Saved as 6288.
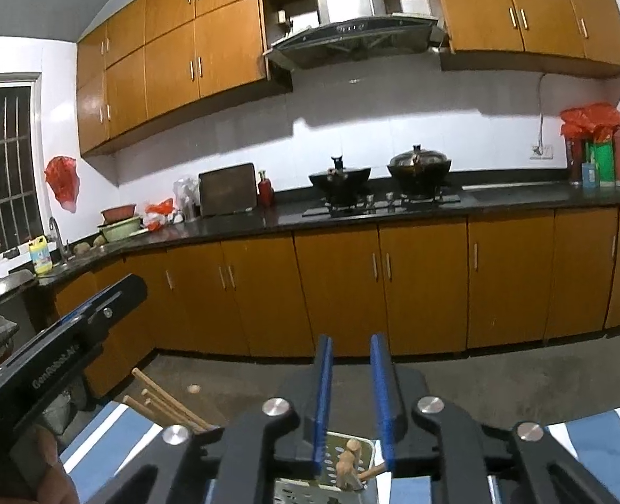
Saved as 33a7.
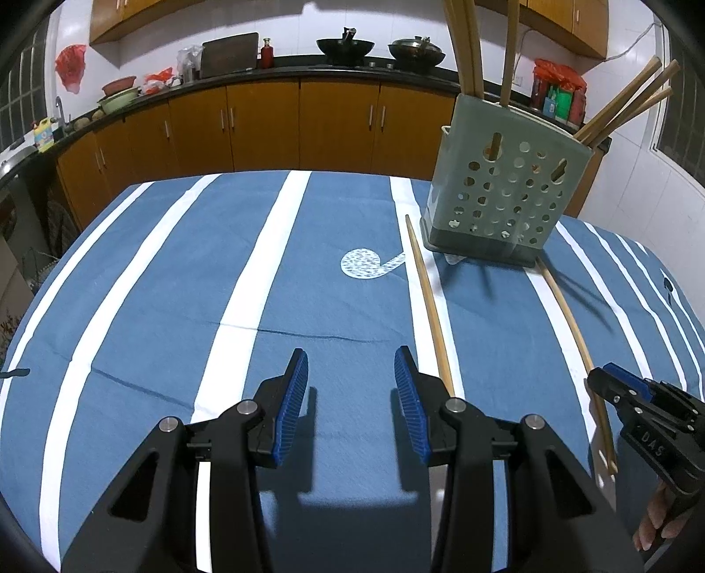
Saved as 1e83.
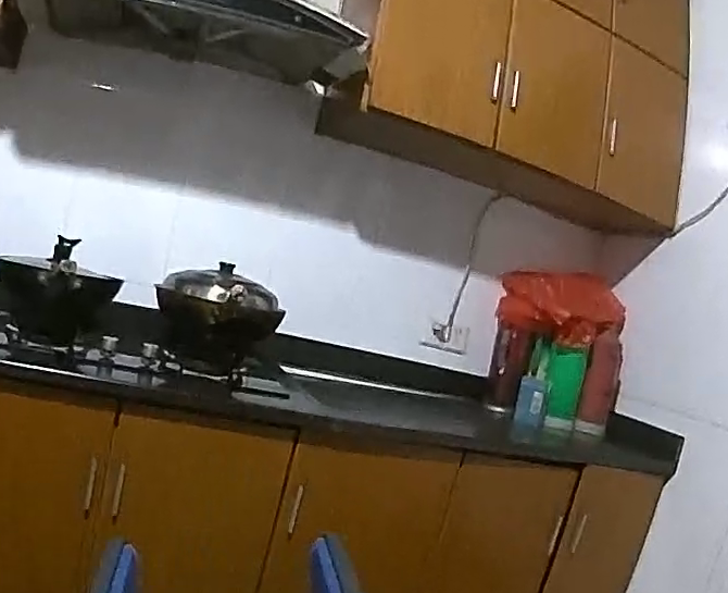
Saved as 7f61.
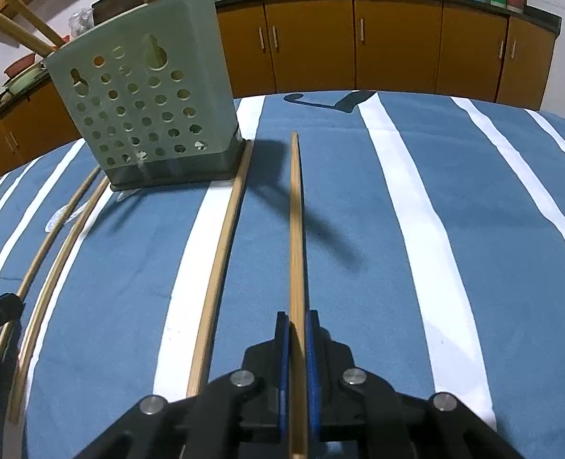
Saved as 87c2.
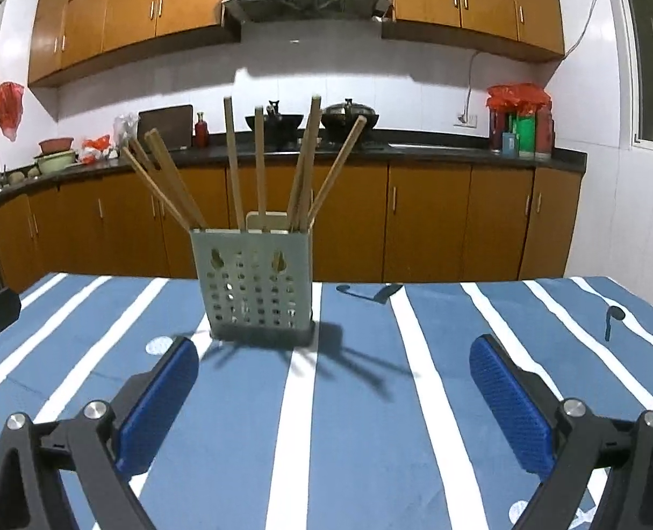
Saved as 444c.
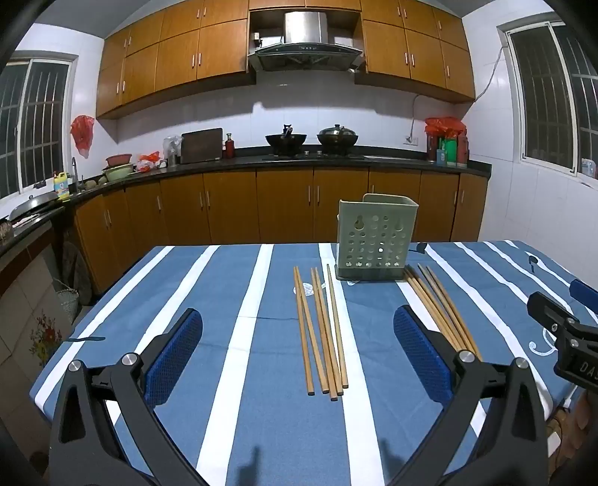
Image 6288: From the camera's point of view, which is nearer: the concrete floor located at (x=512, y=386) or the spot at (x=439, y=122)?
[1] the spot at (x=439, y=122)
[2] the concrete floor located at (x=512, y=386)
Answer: 2
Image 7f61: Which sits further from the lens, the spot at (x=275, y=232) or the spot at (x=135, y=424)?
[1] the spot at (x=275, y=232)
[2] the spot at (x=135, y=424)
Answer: 1
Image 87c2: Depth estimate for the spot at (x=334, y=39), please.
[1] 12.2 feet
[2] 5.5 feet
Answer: 2
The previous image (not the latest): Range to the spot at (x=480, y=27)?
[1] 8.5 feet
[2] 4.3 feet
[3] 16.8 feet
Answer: 2
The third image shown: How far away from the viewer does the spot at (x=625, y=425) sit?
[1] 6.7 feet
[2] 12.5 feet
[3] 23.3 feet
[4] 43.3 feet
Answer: 1
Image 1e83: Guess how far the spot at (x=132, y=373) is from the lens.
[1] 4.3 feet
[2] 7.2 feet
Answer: 1
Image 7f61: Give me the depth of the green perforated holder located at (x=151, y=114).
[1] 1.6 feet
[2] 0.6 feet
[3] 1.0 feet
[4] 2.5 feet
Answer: 2
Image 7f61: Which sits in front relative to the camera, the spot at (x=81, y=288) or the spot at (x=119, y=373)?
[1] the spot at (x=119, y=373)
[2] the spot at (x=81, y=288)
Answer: 1
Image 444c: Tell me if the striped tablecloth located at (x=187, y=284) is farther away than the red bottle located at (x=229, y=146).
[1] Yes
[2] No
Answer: 2
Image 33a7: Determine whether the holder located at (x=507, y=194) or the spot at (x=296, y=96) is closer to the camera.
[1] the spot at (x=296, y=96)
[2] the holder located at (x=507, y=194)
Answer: 2
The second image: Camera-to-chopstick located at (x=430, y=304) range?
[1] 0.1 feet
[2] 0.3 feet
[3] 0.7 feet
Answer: 3
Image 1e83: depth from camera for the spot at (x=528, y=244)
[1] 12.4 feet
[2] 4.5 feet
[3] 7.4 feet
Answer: 3
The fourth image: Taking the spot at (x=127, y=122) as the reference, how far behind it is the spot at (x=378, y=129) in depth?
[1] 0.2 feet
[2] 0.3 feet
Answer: 1
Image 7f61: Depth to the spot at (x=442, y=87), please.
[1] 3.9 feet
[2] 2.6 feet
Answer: 1
